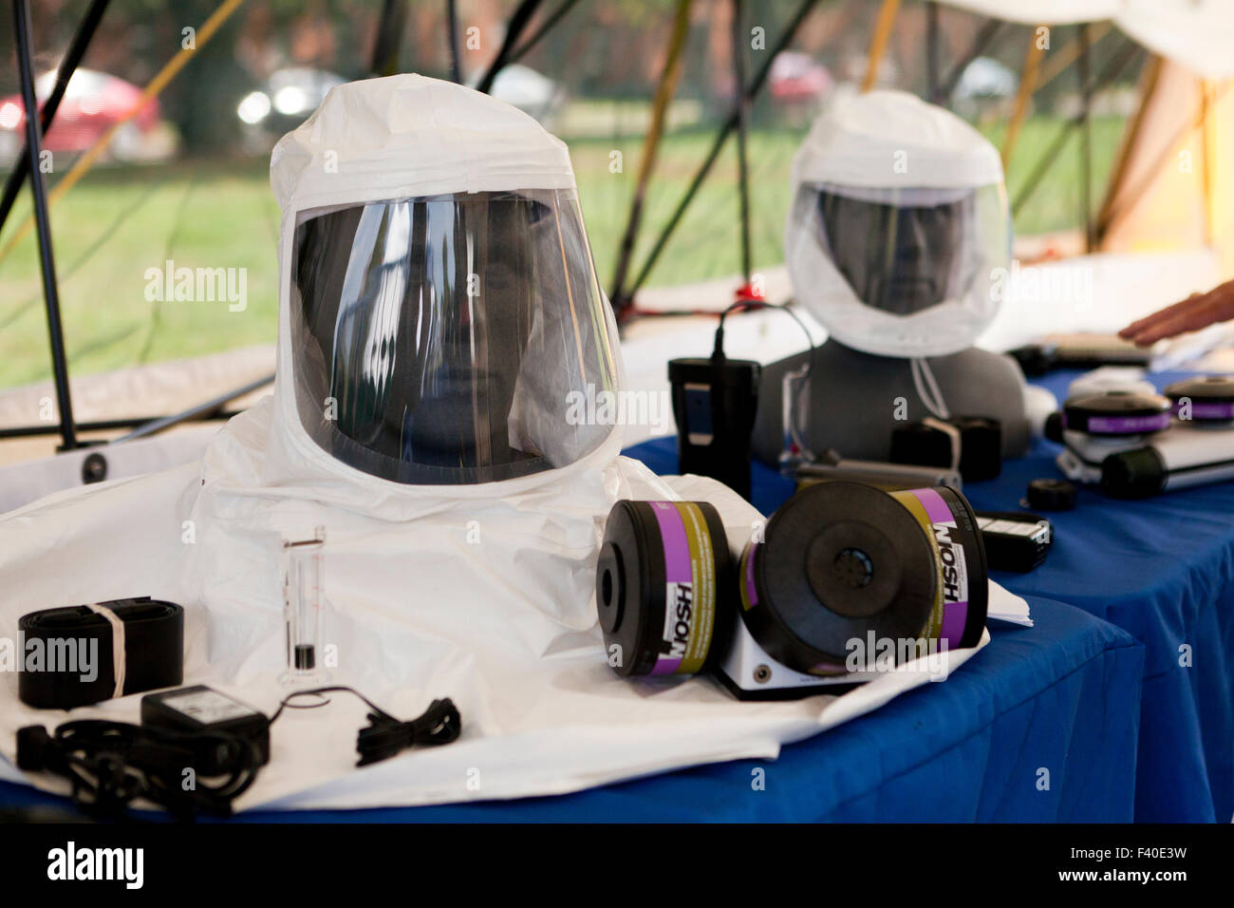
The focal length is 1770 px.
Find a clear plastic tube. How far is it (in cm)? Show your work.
Pixel: (304, 609)
Endpoints: (304, 682), (316, 528)
Size in pixels = √((316 - 304)² + (682 - 528)²) = 154 px
Actual size ≈ 11.4 cm
Distance = focal length × actual size / size in pixels = 1770 × 11.4 / 154 = 131.0 cm
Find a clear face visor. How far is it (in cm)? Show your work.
Pixel: (449, 335)
Endpoints: (291, 328), (612, 345)
Size in pixels = √((612 - 291)² + (345 - 328)²) = 321 px
Actual size ≈ 24.4 cm
Distance = focal length × actual size / size in pixels = 1770 × 24.4 / 321 = 134.5 cm
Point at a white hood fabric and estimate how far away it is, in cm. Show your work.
Pixel: (899, 177)
Endpoints: (879, 93), (921, 354)
Size in pixels = √((921 - 879)² + (354 - 93)²) = 264 px
Actual size ≈ 30.0 cm
Distance = focal length × actual size / size in pixels = 1770 × 30.0 / 264 = 201.1 cm
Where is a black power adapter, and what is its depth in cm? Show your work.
Pixel: (206, 720)
Endpoints: (142, 697), (270, 751)
Size in pixels = √((270 - 142)² + (751 - 697)²) = 139 px
Actual size ≈ 8.9 cm
Distance = focal length × actual size / size in pixels = 1770 × 8.9 / 139 = 113.3 cm
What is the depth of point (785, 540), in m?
1.171
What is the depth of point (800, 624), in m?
1.170
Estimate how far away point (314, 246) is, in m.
1.358
